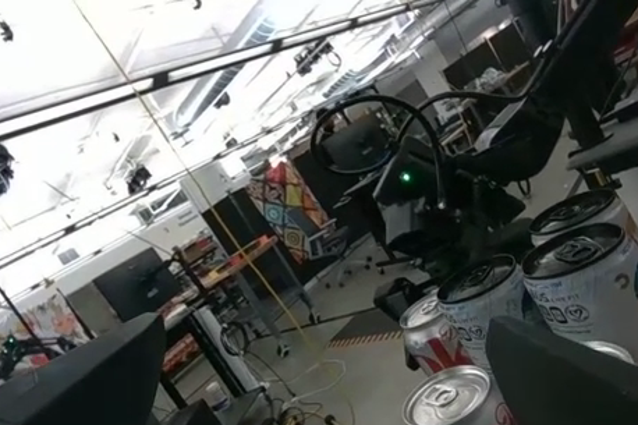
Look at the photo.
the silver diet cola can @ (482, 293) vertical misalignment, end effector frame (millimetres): 58 down
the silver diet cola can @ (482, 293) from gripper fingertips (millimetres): 191
